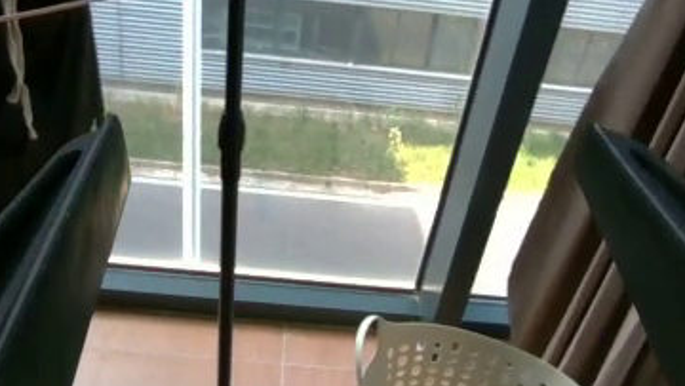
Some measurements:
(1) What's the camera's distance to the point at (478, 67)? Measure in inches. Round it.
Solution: 46
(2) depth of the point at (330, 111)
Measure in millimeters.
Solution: 1215
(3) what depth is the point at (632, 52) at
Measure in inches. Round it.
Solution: 38
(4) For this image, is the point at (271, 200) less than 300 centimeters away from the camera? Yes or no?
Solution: yes
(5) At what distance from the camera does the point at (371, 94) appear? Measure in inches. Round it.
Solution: 48
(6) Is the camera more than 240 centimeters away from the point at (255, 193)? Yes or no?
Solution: no
